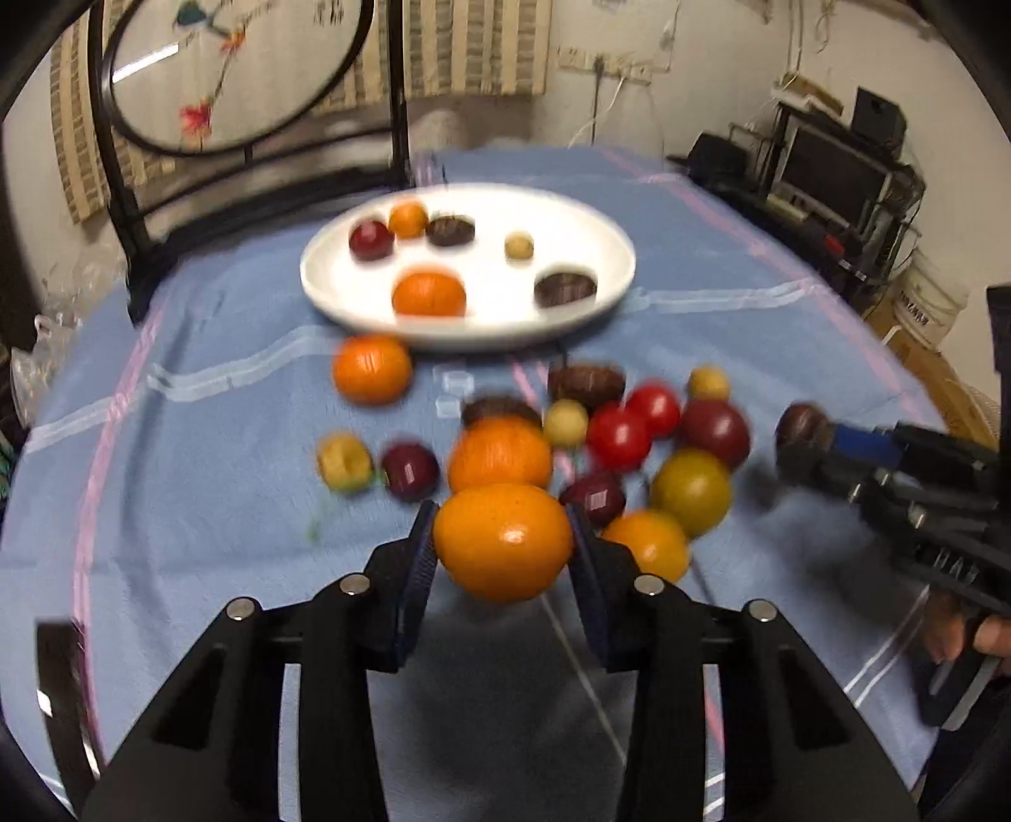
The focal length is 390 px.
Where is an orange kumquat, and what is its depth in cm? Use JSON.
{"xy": [502, 541], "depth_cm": 9.3}
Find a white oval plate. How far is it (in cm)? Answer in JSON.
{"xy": [568, 209], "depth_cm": 32.5}
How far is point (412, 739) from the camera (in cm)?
10.5
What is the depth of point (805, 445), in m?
0.120
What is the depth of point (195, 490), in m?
0.163
